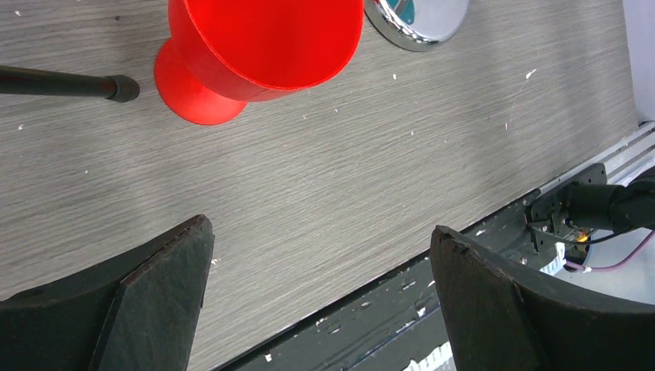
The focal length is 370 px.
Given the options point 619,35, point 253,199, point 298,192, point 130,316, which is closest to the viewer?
point 130,316

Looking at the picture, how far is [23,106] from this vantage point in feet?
0.795

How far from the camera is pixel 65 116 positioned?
0.253 metres

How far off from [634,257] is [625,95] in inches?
11.13

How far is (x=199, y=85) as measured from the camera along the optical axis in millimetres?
278

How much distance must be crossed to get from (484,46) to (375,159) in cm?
21.6

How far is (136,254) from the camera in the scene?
0.102 meters

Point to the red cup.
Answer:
(258, 26)

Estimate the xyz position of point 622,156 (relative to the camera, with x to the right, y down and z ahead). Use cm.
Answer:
(50.4, -4.9, 62.7)

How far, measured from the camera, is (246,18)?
0.223 metres

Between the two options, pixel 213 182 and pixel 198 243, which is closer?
pixel 198 243

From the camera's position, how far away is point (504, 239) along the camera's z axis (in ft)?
1.571

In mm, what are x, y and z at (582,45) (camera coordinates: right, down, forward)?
(388, -213, 558)

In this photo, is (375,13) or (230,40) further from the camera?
(375,13)

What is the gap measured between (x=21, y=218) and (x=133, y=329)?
0.725ft

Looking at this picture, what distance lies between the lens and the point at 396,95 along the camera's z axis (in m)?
0.390

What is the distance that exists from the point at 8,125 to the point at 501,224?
19.53 inches

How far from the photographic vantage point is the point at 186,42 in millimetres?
155
